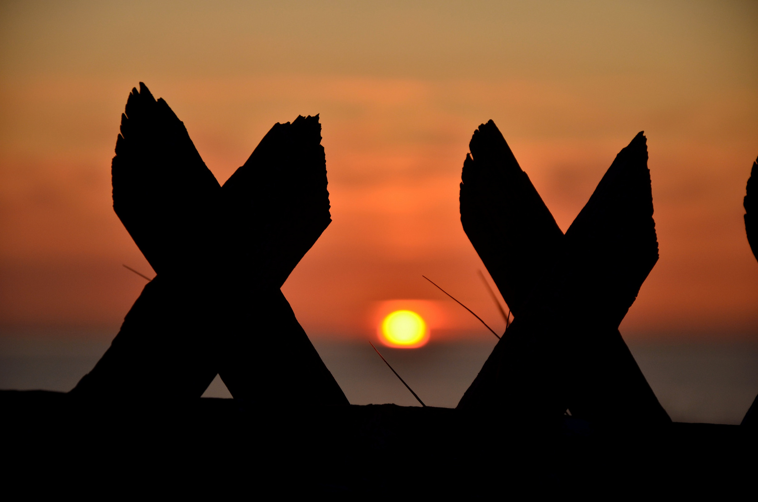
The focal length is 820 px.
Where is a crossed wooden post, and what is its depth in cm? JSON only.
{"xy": [214, 265], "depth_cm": 87.6}
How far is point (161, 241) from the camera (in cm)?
88.2
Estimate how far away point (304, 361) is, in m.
0.979
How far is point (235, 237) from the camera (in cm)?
89.2
